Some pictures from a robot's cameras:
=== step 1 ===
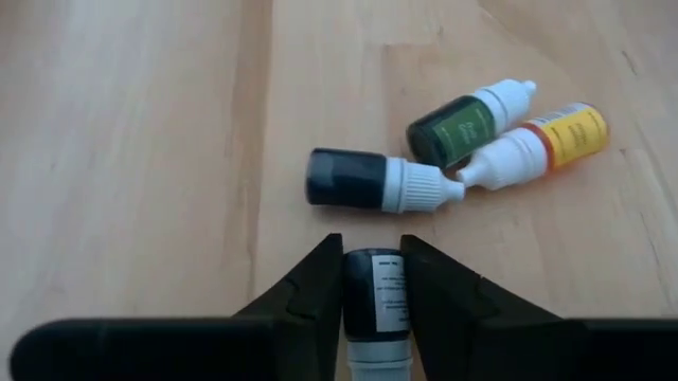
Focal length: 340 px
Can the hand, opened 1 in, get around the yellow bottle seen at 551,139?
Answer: yes
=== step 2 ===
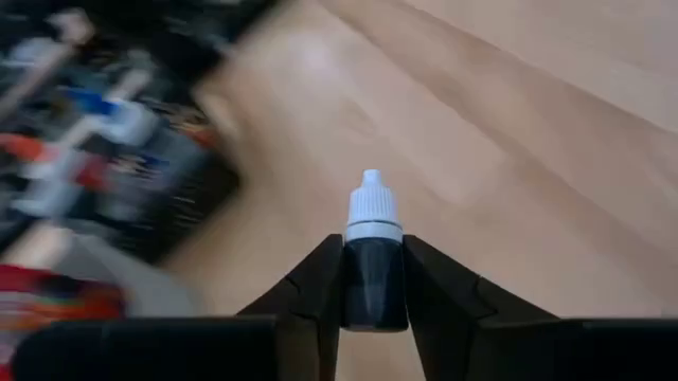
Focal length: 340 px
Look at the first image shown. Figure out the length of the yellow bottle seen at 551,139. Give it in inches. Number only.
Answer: 1.8
